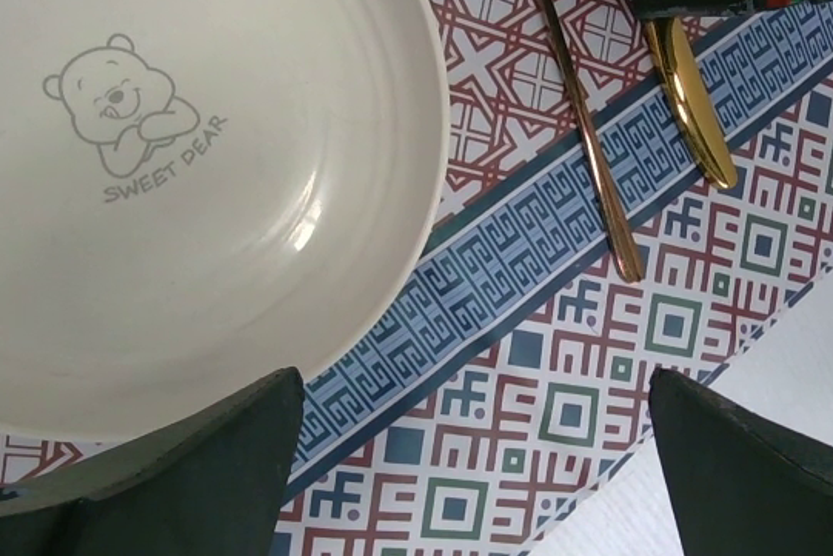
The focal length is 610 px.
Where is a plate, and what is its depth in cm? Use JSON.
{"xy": [219, 107], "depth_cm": 19.9}
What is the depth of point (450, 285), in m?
0.235
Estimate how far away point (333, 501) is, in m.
0.228
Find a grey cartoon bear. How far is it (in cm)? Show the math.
Location: (127, 110)
Edge pixels: (78, 136), (162, 71)
Size in pixels = √((162 - 78)² + (136 - 71)²) = 106 px
True size ≈ 3.3 cm
Distance = focal length × true size / size in pixels = 610 × 3.3 / 106 = 19.0 cm
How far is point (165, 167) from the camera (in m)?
0.196
